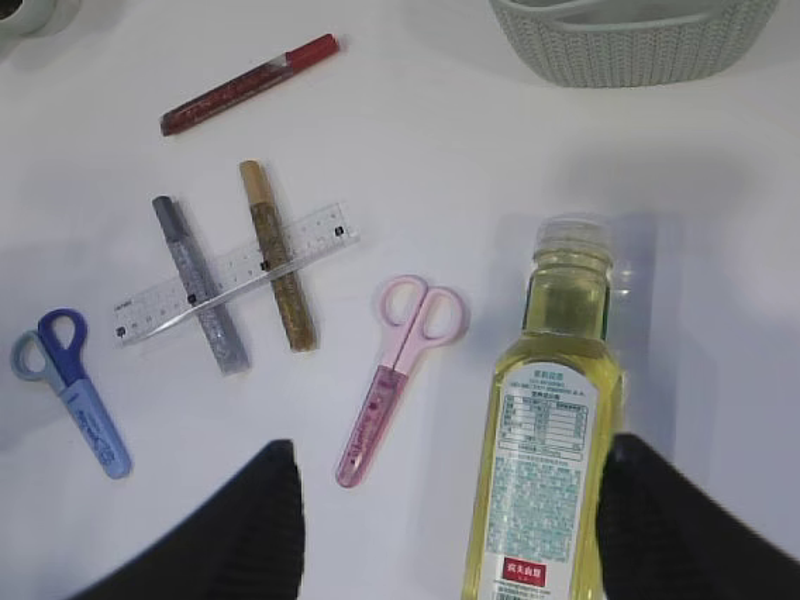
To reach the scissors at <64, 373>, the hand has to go left.
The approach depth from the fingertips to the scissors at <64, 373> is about 29 cm.
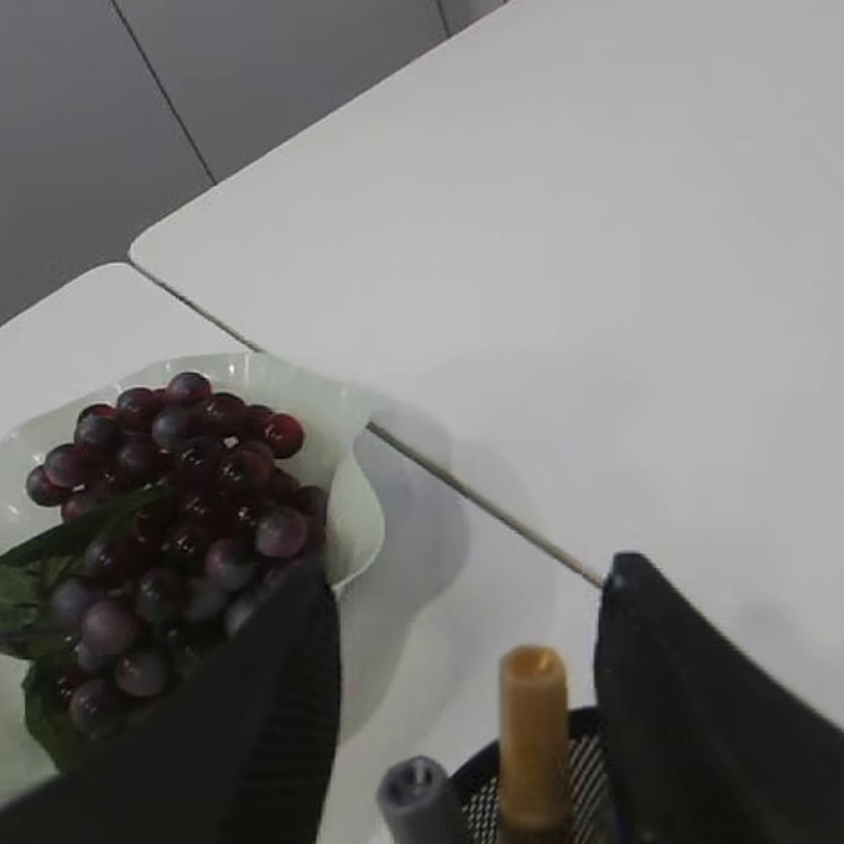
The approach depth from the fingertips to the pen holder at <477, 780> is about 3 cm.
